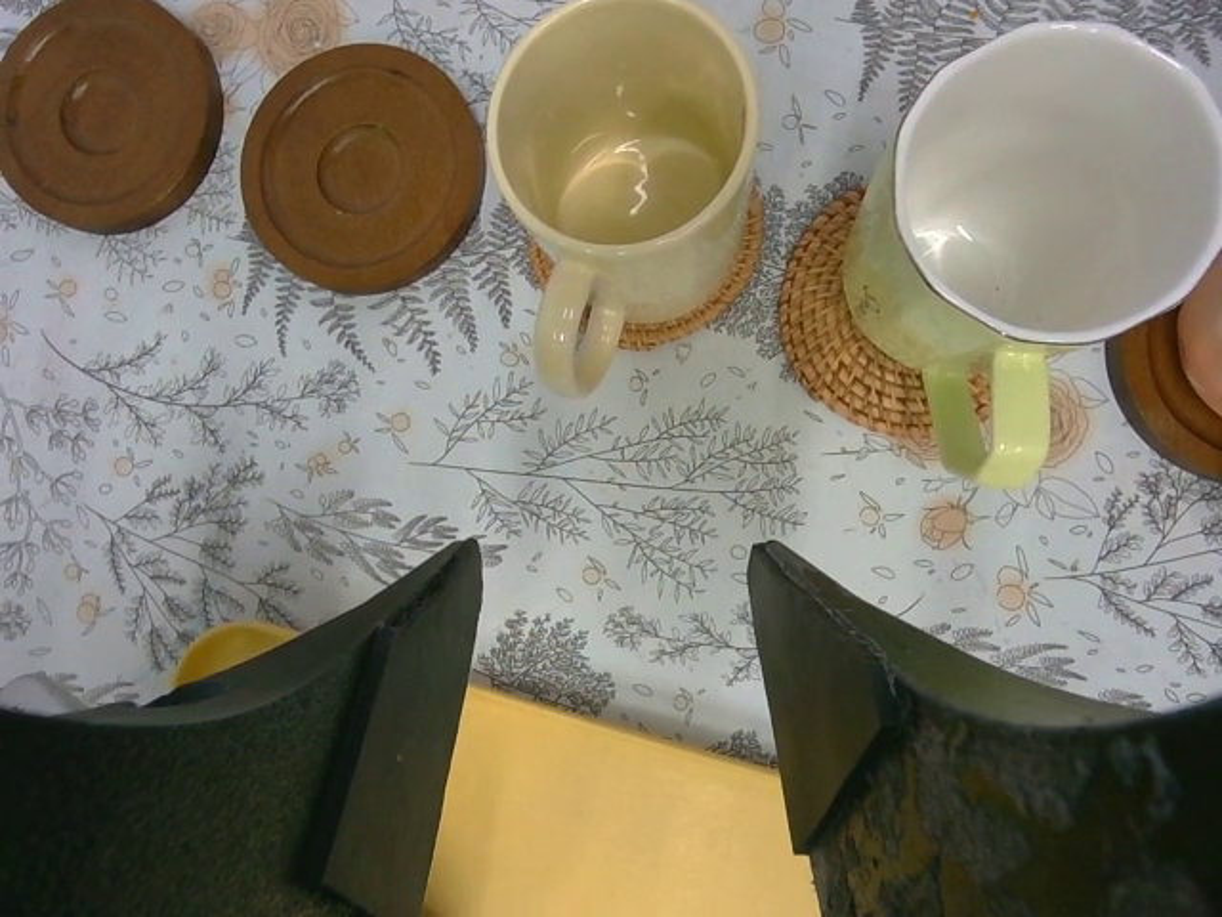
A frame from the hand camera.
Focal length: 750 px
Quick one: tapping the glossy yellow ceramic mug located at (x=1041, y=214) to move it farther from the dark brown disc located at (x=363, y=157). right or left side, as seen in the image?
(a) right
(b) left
(b) left
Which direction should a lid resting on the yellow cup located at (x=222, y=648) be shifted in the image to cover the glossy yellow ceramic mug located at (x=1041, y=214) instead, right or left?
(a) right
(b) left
(a) right
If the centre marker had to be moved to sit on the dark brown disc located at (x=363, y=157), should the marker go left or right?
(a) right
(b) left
(b) left
